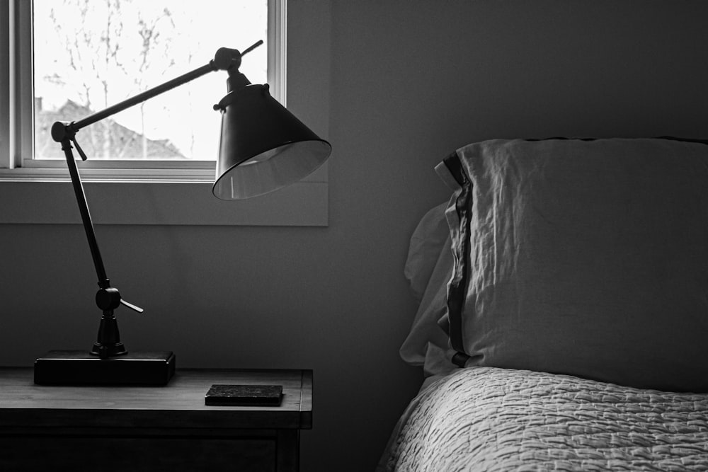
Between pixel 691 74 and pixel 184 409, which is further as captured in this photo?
pixel 691 74

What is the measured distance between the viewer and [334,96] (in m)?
1.53

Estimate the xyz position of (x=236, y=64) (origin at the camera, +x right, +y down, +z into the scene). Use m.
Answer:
(-0.21, -0.30, 1.09)

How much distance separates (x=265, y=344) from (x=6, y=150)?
827 mm

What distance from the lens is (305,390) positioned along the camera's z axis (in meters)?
1.22

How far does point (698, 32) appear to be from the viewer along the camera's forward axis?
1562 millimetres

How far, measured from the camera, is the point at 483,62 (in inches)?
60.9

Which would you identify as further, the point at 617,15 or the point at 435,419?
the point at 617,15

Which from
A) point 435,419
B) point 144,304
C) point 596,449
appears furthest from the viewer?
point 144,304

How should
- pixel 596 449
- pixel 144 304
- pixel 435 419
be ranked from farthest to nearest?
pixel 144 304
pixel 435 419
pixel 596 449

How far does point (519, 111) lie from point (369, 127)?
0.38 metres

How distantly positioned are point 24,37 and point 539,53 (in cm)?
131

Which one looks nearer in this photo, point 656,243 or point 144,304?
point 656,243

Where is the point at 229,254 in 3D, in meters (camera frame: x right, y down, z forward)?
(-0.31, 0.05, 1.54)

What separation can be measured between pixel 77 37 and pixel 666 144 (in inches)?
56.8

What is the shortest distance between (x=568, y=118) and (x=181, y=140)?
1.00m

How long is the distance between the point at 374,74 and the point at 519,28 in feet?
1.24

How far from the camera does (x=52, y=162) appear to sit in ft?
5.29

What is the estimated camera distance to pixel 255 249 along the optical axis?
1.54m

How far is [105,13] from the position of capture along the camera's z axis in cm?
163

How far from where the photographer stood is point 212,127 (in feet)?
5.40

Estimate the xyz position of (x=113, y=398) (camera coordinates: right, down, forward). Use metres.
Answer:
(-0.44, 0.30, 1.13)

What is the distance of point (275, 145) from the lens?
993 mm
